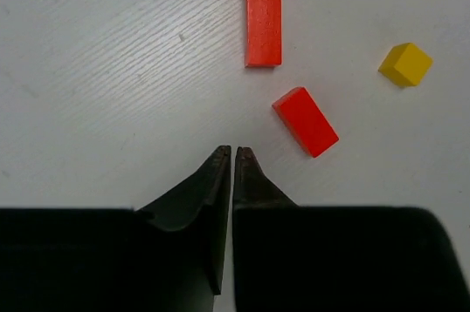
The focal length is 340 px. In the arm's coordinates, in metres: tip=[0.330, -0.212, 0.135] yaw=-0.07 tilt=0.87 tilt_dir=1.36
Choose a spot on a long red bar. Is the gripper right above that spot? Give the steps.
Long red bar: pixel (262, 12)
Spot straight below the gripper: (215, 132)
Gap right in the image: about 0.032 m
Gap up in the image: about 0.088 m
Image right, in the arm's axes = (cos(yaw), sin(yaw)) = (cos(-0.07), sin(-0.07)) = (0.998, -0.070)
Image up, in the arm's axes = (-sin(yaw), cos(yaw)) = (0.070, 0.998)
Move = gap right * image right + gap up * image up = 0.032 * (0.998, -0.070) + 0.088 * (0.070, 0.998) = (0.038, 0.086) m
Target = tip + move = (0.330, -0.212) + (0.038, 0.086) = (0.368, -0.126) m
Length of the move = sqrt(0.038^2 + 0.086^2) = 0.094 m
Lined up (within 0.02 m)? 0.094 >= 0.02, so no
